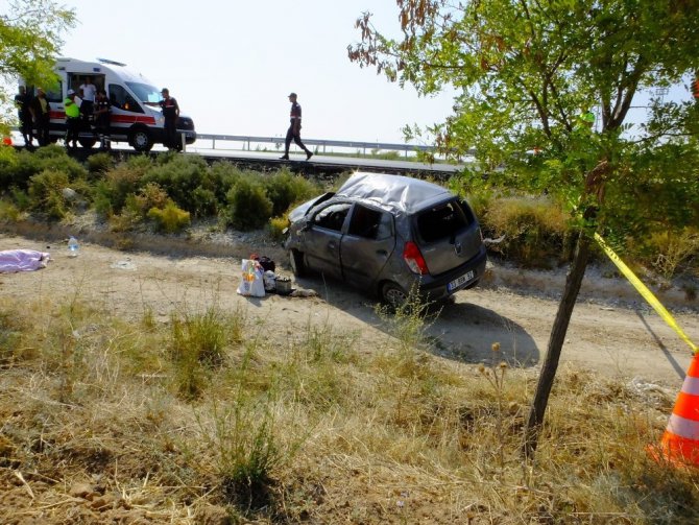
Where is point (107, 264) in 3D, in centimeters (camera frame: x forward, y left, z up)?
(1105, 479, -4)

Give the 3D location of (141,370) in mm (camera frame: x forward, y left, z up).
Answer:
(5262, 1966, -1015)

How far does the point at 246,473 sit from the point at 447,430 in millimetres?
2178

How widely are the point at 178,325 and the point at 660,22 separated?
203 inches

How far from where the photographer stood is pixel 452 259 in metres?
8.02

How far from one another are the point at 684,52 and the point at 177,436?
374cm

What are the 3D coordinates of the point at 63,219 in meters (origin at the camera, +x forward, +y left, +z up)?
(13.43, 6.91, 1.03)

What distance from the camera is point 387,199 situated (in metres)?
8.36

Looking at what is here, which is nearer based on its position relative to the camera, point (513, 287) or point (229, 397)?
point (229, 397)

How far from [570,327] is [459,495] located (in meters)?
5.74

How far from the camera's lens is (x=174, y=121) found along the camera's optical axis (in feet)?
57.0

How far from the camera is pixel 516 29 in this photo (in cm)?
353

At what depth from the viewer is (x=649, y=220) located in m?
3.21

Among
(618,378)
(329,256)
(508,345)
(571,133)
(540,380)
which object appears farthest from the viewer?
(329,256)

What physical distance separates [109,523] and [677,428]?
12.1ft

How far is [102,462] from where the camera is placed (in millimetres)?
3328

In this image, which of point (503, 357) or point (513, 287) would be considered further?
point (513, 287)

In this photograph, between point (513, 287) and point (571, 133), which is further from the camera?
point (513, 287)

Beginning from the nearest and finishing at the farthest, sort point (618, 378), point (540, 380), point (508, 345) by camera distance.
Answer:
point (540, 380) → point (618, 378) → point (508, 345)

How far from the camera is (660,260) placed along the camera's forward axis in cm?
980

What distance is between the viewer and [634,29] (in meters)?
3.07

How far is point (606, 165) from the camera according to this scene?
10.7ft

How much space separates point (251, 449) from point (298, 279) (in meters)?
7.01
